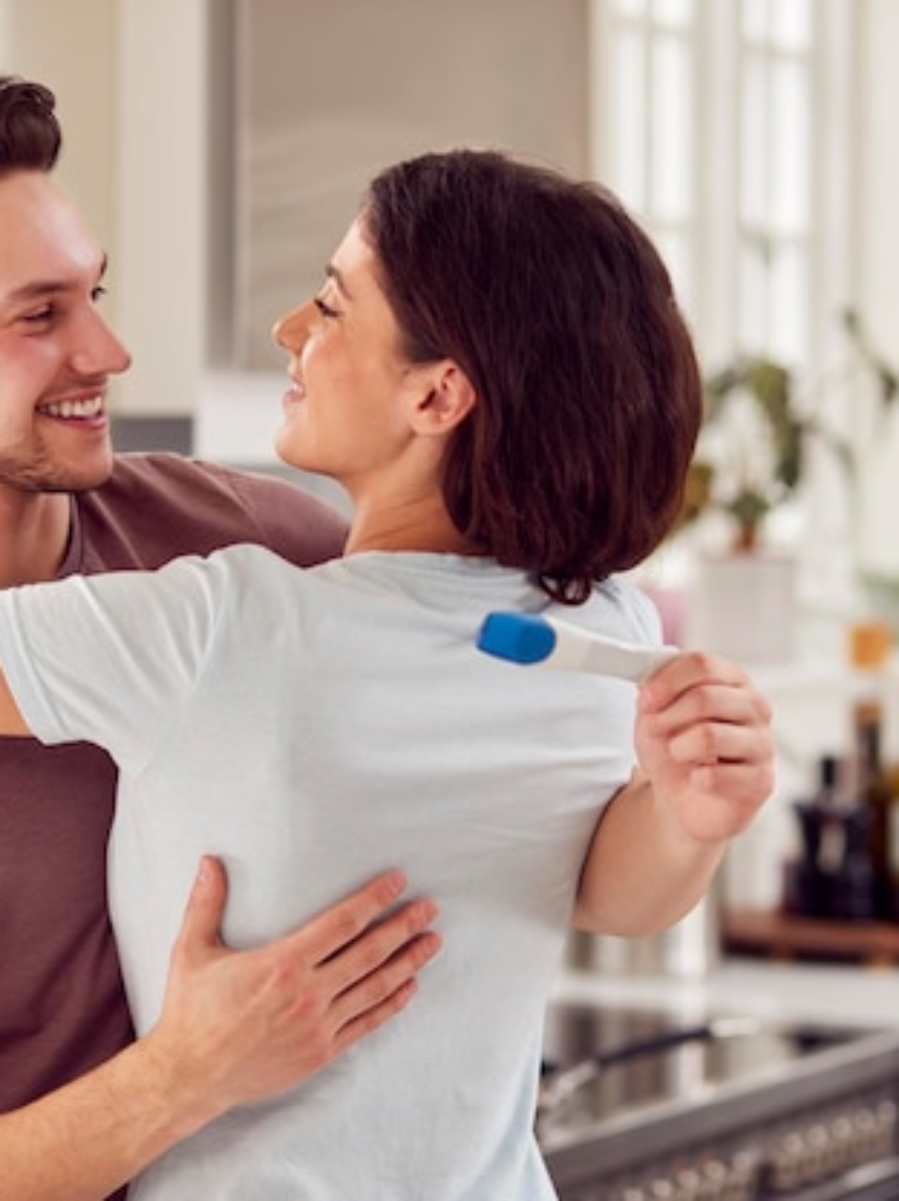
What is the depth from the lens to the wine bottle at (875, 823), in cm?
418.8
